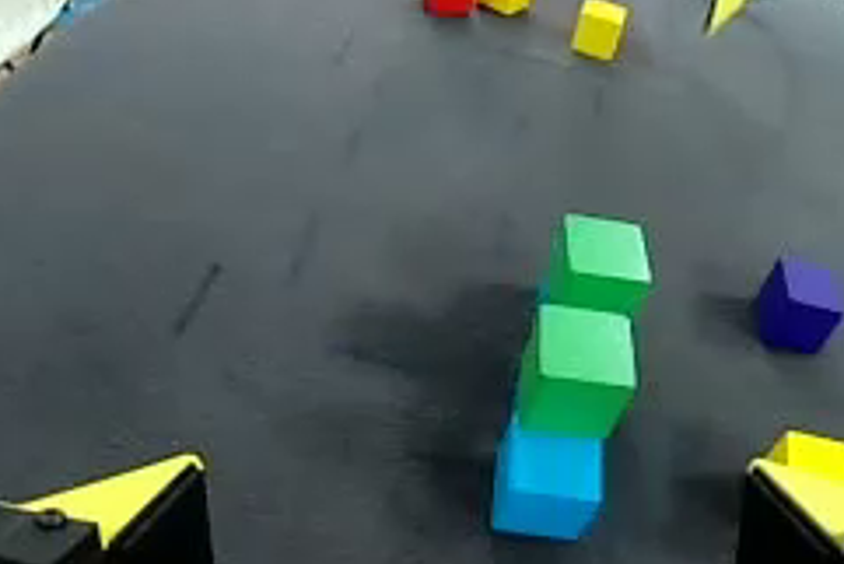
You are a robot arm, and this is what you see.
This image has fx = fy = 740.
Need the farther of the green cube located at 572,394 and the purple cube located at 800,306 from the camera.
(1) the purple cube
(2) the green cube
(1) the purple cube
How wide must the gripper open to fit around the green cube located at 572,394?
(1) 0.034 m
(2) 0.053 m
(1) 0.034 m
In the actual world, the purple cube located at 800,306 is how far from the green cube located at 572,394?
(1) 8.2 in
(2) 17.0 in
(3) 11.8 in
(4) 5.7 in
(4) 5.7 in
